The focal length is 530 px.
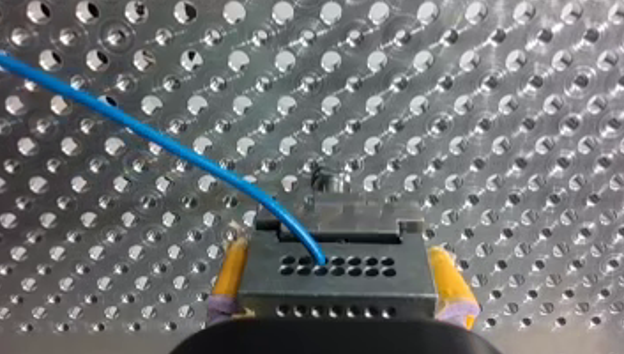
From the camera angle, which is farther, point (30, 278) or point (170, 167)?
point (30, 278)

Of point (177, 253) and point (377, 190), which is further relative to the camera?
point (177, 253)

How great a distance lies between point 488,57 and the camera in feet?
0.748

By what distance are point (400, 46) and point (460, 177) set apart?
71mm

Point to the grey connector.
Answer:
(334, 275)

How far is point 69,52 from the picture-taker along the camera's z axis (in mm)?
231

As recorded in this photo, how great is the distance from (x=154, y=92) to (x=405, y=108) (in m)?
0.112

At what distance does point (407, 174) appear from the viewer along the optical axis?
0.254 m

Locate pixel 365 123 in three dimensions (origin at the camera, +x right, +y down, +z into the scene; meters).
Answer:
(0.024, -0.025, 0.243)

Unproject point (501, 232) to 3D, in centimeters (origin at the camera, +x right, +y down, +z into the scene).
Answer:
(9.7, 2.8, 26.9)

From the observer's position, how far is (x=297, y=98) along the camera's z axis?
238 mm

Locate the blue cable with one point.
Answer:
(135,124)

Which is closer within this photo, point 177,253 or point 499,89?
point 499,89

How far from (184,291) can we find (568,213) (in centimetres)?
20.3

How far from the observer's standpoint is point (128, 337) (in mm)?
305

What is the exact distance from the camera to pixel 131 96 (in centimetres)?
23.9

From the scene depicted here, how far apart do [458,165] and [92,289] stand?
20.2 cm

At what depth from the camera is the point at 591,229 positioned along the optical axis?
267 millimetres

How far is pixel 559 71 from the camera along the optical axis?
0.754ft
